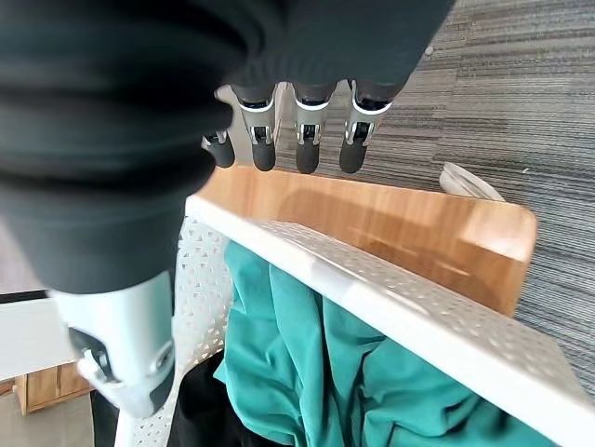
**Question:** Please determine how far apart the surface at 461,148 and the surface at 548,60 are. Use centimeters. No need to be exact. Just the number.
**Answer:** 18

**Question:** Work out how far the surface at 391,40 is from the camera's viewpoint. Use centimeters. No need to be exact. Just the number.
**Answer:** 7

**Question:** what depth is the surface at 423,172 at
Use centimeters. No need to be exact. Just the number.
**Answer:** 63

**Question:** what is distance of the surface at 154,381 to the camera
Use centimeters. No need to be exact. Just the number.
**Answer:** 6

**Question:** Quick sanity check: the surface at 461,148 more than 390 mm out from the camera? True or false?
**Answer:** True.

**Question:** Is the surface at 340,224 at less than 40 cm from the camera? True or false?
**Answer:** True.

